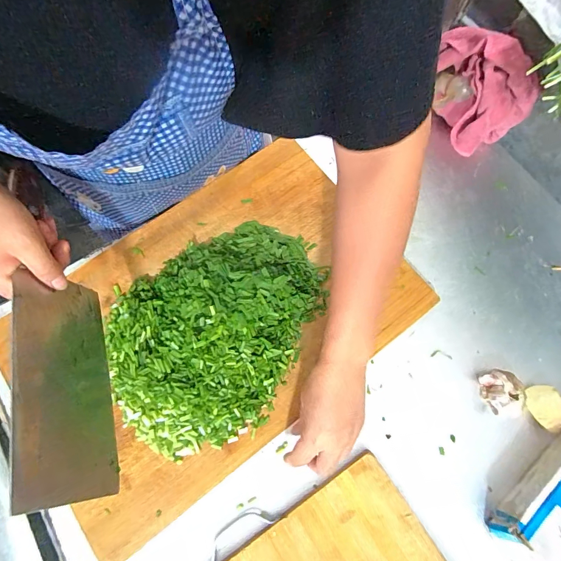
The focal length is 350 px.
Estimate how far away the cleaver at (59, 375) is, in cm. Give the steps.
Edges: (23, 267), (21, 515)
Physical span ≈ 23.8 cm
Span in pixels = √((23 − 21)² + (515 − 267)²) = 248 px
Depth = focal length × physical span / span in pixels = 350 × 23.8 / 248 = 33.6 cm
